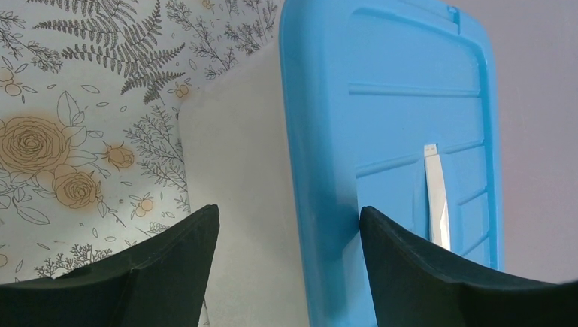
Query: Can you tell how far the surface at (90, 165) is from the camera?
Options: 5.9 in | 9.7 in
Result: 9.7 in
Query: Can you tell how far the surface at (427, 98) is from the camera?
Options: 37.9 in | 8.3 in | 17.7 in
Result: 8.3 in
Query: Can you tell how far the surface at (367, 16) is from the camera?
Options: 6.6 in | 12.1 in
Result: 6.6 in
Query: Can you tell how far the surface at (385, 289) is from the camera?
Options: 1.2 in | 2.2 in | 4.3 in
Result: 4.3 in
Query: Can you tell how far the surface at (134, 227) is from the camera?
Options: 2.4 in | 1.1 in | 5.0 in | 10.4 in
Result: 10.4 in
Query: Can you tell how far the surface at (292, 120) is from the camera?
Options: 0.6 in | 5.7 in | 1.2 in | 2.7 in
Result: 5.7 in
